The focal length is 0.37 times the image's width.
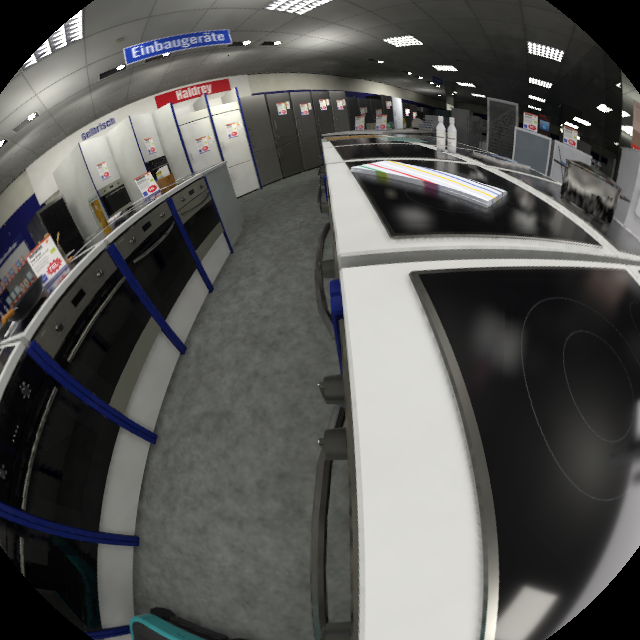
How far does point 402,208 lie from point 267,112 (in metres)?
5.170

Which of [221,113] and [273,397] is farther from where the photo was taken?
[221,113]

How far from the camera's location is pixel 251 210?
10.692 ft

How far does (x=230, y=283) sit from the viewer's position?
1.908 meters

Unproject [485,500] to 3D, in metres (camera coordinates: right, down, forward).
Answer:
(0.085, 0.093, 0.074)

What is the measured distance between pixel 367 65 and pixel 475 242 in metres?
7.455

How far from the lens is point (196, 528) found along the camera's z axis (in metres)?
0.672

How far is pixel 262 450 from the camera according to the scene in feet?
3.106

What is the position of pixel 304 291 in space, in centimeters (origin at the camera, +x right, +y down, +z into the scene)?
(-11.0, -20.3, 167.1)

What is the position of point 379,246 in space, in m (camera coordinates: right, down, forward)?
(0.067, -0.082, 0.250)

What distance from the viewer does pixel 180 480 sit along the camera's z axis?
2.763 feet

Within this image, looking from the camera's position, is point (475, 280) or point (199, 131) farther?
point (199, 131)

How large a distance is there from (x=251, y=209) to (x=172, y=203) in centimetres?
219.6

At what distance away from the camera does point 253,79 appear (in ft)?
10.788

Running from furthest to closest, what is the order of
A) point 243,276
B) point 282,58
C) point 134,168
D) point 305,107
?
point 305,107
point 282,58
point 134,168
point 243,276

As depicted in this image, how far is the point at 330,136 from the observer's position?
317.0 centimetres

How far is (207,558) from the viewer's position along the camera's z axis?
1.859ft

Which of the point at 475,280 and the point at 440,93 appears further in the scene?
the point at 440,93

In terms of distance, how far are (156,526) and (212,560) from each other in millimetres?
361

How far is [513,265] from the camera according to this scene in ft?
0.654

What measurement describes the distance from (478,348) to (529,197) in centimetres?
55.6

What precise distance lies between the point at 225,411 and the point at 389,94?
37.157 ft

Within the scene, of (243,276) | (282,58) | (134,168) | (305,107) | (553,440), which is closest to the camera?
(553,440)
